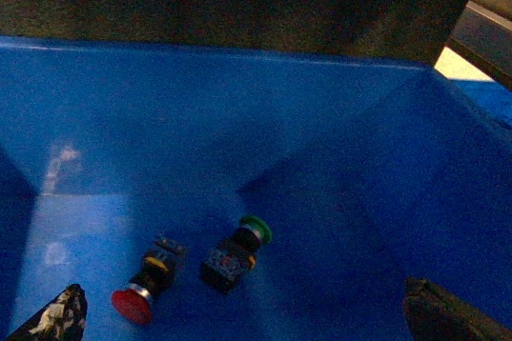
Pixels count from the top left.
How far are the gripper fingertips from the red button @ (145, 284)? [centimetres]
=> 23
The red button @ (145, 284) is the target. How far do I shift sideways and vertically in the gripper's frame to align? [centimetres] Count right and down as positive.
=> -7, 15
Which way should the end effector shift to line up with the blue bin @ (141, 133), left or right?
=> left
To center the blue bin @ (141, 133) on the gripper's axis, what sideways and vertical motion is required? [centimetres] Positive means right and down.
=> -8, 6
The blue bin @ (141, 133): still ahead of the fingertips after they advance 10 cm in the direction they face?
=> Yes.
